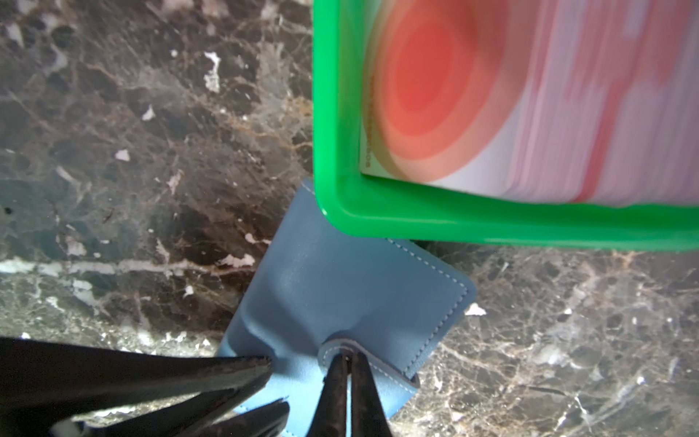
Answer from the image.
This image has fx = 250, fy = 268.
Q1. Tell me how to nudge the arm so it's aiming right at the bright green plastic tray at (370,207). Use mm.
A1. 6 mm right and 63 mm up.

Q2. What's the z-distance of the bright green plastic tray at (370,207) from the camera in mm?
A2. 64 mm.

